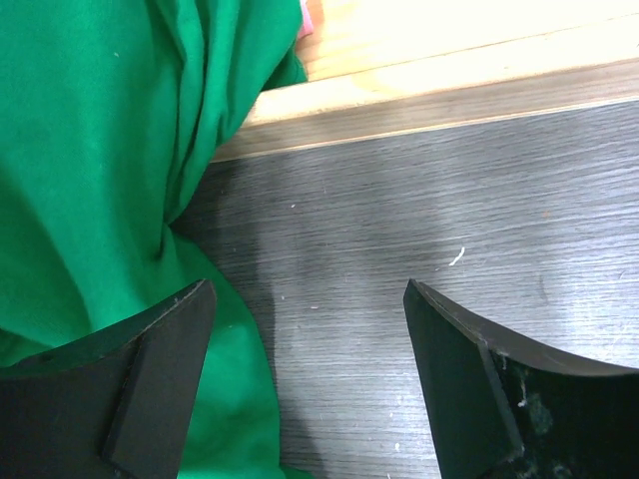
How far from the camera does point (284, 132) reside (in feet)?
0.704

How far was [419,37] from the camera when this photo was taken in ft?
0.711

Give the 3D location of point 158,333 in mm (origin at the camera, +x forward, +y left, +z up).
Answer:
(98, 39, -23)

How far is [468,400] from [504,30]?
19.5cm

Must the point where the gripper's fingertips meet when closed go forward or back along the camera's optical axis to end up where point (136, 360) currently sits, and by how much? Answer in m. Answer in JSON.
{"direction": "back", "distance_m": 0.063}

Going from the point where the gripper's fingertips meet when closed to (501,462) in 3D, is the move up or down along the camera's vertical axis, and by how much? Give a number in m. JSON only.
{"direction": "down", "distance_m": 0.025}

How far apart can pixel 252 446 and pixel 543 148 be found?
0.215 metres

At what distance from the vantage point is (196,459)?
0.186m

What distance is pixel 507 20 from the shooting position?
0.201 m

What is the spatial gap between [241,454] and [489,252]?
0.540 ft

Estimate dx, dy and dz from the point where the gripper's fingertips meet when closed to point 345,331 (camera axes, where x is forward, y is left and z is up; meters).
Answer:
(0.082, -0.021, -0.034)

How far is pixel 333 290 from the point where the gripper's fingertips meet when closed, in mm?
87

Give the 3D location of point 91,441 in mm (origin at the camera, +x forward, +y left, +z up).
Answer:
(70, 40, -36)

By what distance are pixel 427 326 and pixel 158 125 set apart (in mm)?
128

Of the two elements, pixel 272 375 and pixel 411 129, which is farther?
pixel 272 375

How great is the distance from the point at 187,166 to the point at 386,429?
0.585 feet

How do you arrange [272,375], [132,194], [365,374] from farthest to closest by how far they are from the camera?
[272,375] > [365,374] > [132,194]

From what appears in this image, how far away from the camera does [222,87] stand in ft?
0.557

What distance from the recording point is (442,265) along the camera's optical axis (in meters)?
0.214

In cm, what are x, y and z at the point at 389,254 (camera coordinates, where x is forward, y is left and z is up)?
(22.4, -4.3, -0.6)

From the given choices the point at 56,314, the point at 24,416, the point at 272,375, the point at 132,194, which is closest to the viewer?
the point at 24,416

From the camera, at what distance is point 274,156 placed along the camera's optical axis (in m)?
0.250

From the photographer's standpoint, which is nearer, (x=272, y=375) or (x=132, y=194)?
(x=132, y=194)

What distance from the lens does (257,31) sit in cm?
17.9

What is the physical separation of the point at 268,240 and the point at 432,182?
0.347 feet

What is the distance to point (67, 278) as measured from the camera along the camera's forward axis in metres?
0.136

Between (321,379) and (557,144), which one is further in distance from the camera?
(321,379)
